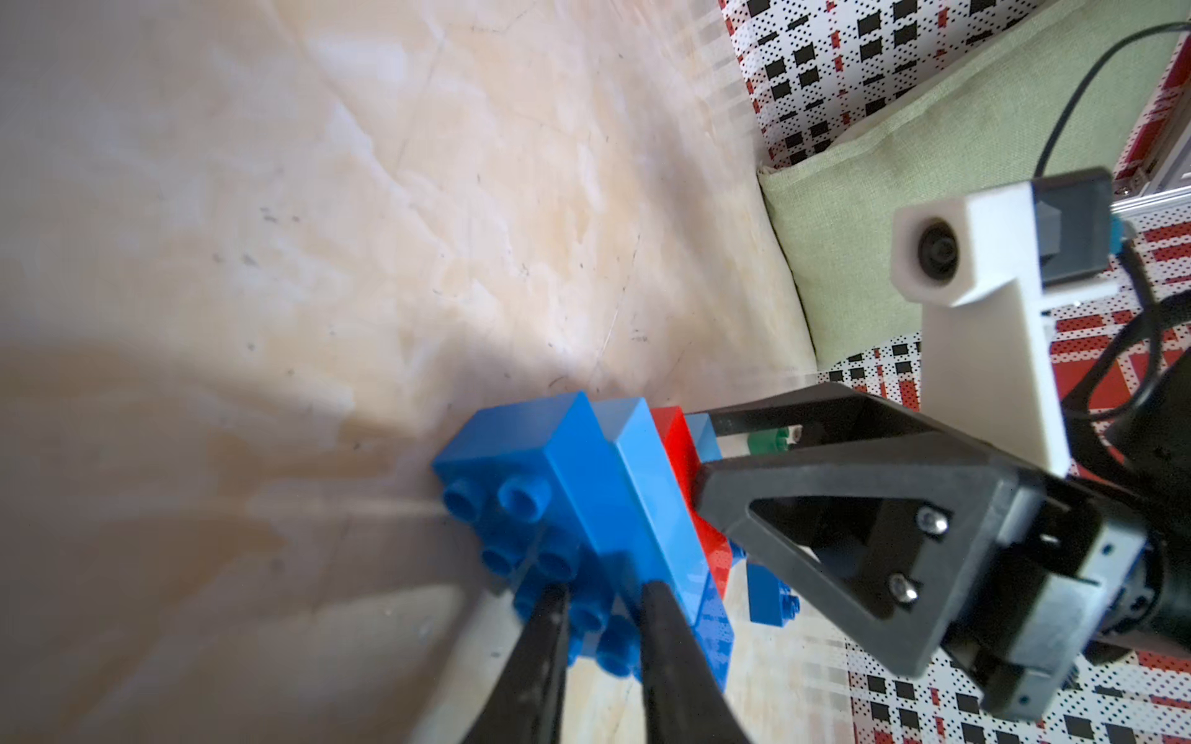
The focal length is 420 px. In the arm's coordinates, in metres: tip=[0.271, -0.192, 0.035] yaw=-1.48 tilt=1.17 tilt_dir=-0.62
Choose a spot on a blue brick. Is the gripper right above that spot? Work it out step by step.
Blue brick: pixel (775, 606)
Where the gripper would land: (601, 604)
Gap right in the picture ≈ 0.200 m
Gap up in the picture ≈ -0.032 m
Picture right, in the arm's axes = (cos(yaw), sin(yaw)) = (cos(-1.48), sin(-1.48)) = (0.091, -0.996)
Picture up, in the arm's axes = (-sin(yaw), cos(yaw)) = (0.996, 0.091)
Move = gap right × picture right + gap up × picture up = 0.200 × (0.091, -0.996) + (-0.032) × (0.996, 0.091) = (-0.014, -0.202) m
New position = tip + move = (0.271, -0.192) + (-0.014, -0.202) = (0.257, -0.394) m
Length of the move = √((-0.014)² + (-0.202)²) = 0.202 m
Lined up (within 0.02 m)? 0.202 ≥ 0.02, so no
